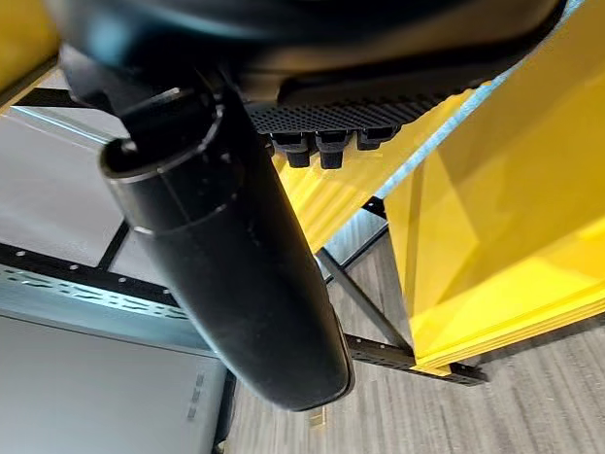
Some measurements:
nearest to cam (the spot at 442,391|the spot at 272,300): The spot at 272,300.
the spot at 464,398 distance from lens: 25.5 in.
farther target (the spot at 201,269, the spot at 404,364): The spot at 404,364.
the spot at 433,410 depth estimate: 27.5 in.
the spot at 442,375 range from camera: 24.1 in.
